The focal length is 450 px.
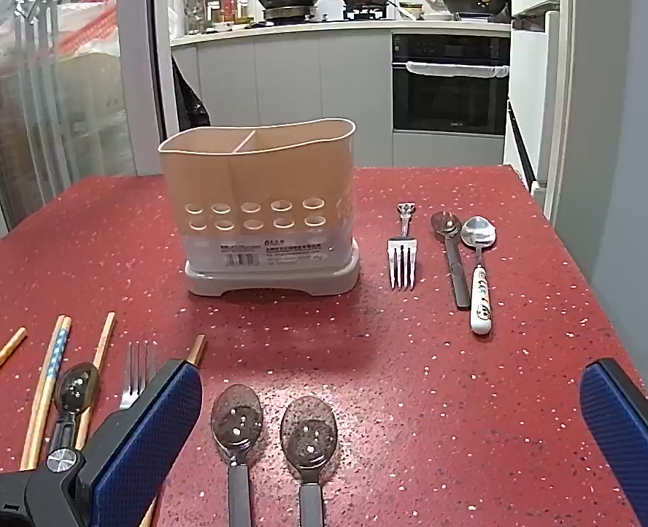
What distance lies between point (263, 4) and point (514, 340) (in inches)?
91.35

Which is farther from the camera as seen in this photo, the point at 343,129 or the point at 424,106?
the point at 424,106

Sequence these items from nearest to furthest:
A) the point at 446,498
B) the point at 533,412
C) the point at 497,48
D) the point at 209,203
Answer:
the point at 446,498
the point at 533,412
the point at 209,203
the point at 497,48

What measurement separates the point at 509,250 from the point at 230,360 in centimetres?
28.1

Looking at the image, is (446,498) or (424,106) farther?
(424,106)

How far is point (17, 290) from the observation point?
42.2cm

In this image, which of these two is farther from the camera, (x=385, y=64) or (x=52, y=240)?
(x=385, y=64)

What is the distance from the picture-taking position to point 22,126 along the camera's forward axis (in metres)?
0.871

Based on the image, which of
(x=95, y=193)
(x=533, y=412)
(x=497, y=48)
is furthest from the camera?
(x=497, y=48)

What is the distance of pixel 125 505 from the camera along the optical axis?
0.073 meters

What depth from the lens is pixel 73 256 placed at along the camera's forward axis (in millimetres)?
486

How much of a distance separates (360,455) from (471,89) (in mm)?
1891

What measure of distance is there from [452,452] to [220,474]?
0.131m

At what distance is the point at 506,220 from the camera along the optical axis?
47.2cm

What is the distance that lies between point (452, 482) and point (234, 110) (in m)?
2.282

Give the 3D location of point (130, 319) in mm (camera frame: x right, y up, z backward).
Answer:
(-172, -50, -369)

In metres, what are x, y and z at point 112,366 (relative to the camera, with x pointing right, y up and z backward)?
(-0.165, -0.080, -0.315)

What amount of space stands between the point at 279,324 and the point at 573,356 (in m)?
0.222

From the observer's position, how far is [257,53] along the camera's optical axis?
2040mm

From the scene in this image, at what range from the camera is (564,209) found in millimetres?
497

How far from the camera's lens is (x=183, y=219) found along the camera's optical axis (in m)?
0.362

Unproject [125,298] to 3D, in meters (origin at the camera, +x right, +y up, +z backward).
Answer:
(-0.190, -0.035, -0.398)

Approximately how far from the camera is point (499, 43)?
1.659 meters
